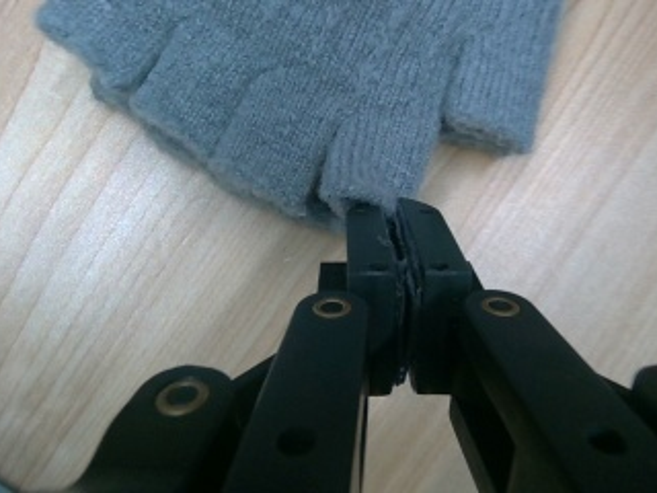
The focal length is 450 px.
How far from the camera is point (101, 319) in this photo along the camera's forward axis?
5.17 inches

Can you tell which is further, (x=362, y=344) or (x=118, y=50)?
(x=118, y=50)

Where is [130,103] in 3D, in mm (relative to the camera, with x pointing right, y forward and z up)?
(-55, 128, 40)

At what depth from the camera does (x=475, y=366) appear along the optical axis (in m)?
0.07

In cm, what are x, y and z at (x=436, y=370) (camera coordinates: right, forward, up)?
(2.1, 8.5, -2.4)

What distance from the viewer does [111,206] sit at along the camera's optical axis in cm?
13.3

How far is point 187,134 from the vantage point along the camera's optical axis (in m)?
0.12

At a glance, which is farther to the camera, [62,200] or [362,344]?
[62,200]

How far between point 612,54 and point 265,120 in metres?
0.11

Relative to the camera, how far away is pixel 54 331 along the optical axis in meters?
0.13

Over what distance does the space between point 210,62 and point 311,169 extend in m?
0.04

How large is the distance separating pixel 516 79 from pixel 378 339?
3.48 inches

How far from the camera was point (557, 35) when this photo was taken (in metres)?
0.13

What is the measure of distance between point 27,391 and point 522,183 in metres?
0.15

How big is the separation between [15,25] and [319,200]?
0.10 m

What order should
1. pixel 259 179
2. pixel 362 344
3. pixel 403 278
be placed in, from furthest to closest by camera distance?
pixel 259 179 > pixel 403 278 > pixel 362 344

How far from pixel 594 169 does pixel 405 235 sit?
0.249ft

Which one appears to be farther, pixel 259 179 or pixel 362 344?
pixel 259 179

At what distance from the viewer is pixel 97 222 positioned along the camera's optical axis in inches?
5.23

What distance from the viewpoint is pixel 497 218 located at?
0.429 feet

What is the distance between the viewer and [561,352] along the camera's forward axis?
6.3cm

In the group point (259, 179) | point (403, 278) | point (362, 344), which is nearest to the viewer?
point (362, 344)

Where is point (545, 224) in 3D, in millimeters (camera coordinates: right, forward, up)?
(66, 130, 7)
